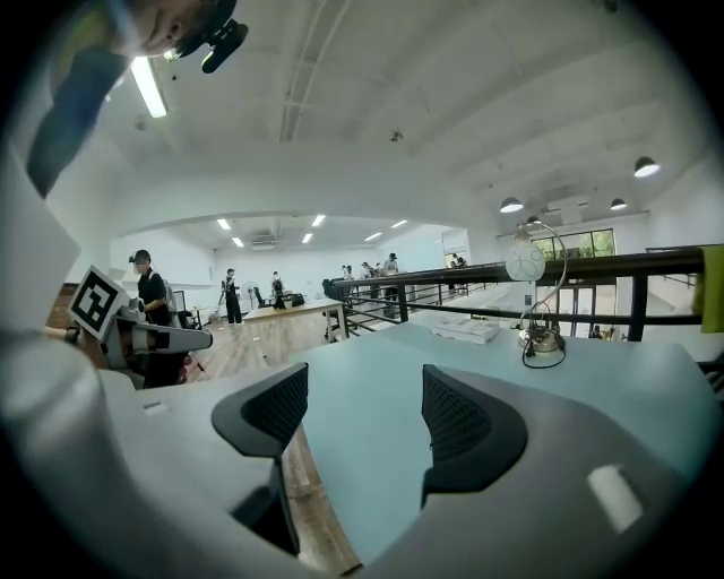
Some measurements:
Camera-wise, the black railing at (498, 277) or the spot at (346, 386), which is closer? The spot at (346, 386).
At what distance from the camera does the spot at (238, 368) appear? 1.93m.
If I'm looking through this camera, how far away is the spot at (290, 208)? 2.25m.
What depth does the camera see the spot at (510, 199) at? 2.50m.
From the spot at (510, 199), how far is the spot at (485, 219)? 2.19m.
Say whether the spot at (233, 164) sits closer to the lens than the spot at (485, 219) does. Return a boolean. True
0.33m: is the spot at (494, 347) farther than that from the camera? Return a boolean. True
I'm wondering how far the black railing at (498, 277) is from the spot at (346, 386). 0.78m.
